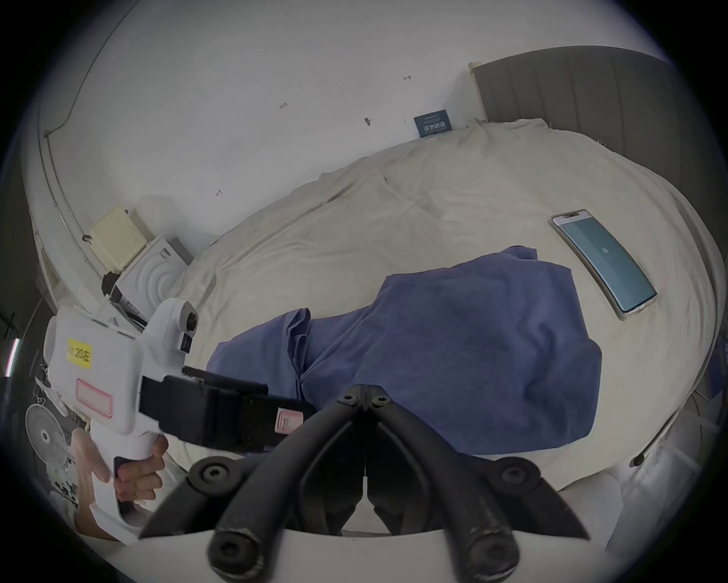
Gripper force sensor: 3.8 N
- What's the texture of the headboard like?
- The headboard has a padded look with vertical seams.
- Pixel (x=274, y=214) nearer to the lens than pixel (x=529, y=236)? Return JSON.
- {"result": false}
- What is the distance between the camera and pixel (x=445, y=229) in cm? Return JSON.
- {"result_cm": 28}
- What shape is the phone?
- The phone is a long rectangle with rounded corners.
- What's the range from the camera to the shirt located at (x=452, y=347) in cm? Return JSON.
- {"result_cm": 13}
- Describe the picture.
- A blue garment and a phone lie on a bed with a pale sheet, while a hand holds a white gripper device at the left and black gripper jaws show at the bottom.
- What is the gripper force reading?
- The gripper force reading is 3.8 N.
